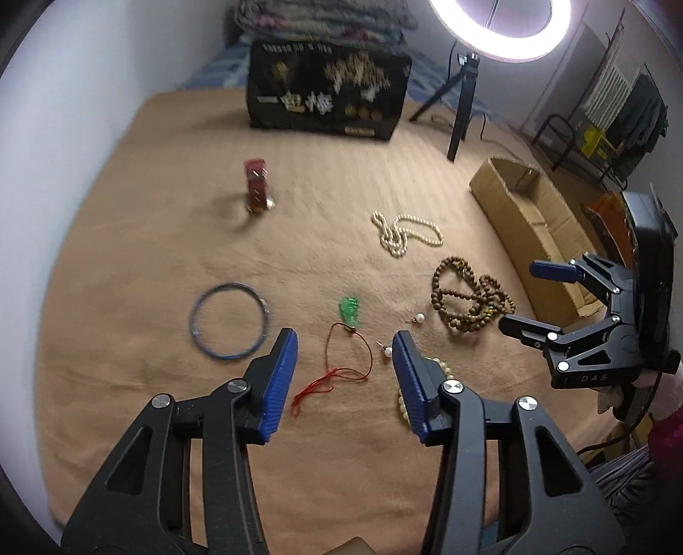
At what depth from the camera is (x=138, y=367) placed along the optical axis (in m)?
0.17

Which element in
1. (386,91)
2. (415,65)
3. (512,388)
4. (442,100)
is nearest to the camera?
(512,388)

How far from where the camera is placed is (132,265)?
0.21 meters

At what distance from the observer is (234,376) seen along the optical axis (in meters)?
0.19

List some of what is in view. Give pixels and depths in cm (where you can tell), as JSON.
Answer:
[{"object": "folded quilt", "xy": [324, 16]}, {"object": "dark bangle", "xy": [230, 284]}, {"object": "green pendant", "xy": [349, 310], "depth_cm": 23.2}]

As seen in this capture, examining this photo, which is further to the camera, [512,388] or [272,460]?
[512,388]

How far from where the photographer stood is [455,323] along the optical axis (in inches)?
9.28

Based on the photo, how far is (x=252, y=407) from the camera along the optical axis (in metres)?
0.07

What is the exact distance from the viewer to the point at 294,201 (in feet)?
0.94

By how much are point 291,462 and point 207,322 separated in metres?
0.14

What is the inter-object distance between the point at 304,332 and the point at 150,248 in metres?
0.19

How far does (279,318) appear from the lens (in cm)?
21.8

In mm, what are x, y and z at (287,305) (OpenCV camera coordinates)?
(-48, 32, 226)

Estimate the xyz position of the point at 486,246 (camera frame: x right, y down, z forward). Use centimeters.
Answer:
(18.9, -2.9, 30.9)

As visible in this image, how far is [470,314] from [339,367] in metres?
0.14

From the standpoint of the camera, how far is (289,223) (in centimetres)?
27.1

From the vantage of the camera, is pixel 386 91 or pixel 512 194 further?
pixel 512 194

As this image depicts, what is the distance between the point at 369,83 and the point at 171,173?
0.31 meters
